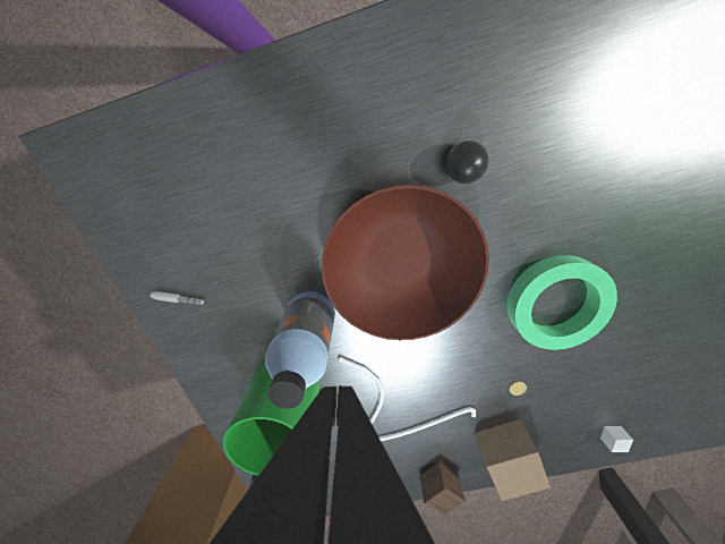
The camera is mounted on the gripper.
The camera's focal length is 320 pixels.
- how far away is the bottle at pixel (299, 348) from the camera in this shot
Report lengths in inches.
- Its depth is about 11.5 inches.
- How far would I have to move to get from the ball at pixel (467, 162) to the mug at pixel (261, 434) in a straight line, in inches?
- That's roughly 15.6 inches.
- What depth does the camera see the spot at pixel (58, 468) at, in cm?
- Estimated at 187.2 centimetres.
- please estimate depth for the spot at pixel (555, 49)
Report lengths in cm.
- Maybe 29.0 centimetres.
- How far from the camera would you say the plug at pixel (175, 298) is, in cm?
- Roughly 38.1 centimetres from the viewpoint.
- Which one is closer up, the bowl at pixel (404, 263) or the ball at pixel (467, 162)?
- Looks like the ball.
